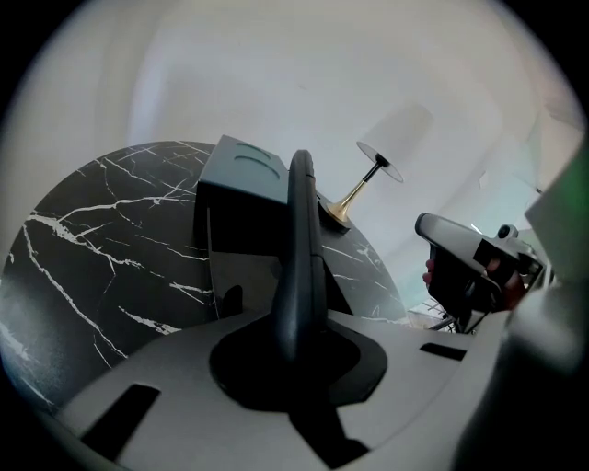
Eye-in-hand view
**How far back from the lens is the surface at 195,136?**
426mm

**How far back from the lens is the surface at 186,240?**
139mm

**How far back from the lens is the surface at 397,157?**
241mm

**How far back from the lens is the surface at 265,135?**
441mm

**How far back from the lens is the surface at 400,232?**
659mm

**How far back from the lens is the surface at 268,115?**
393mm

